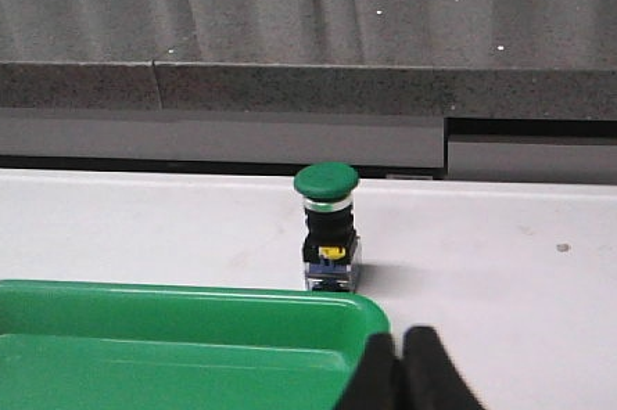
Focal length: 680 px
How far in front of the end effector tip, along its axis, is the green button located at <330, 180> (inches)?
10.7

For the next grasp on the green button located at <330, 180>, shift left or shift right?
left

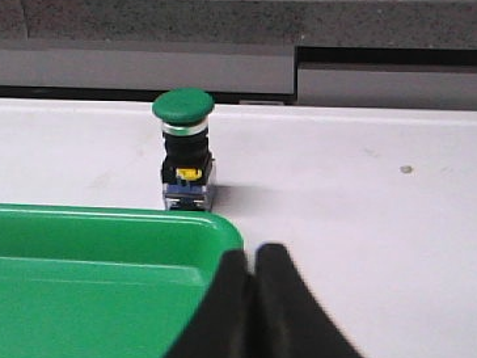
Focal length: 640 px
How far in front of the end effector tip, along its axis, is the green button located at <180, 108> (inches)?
10.6

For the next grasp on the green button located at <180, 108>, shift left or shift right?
left

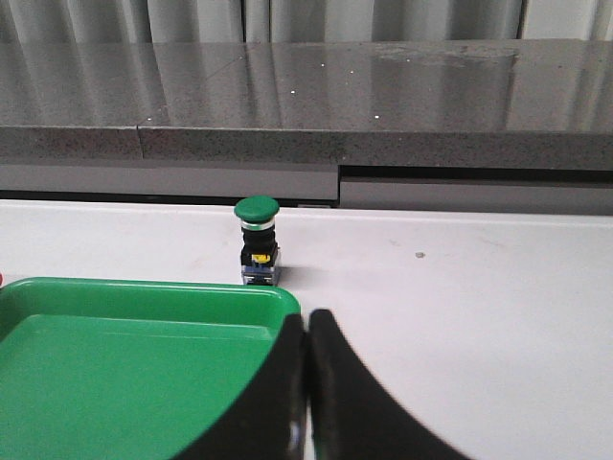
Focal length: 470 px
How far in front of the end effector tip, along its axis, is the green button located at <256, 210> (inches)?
10.6

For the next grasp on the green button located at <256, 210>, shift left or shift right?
left

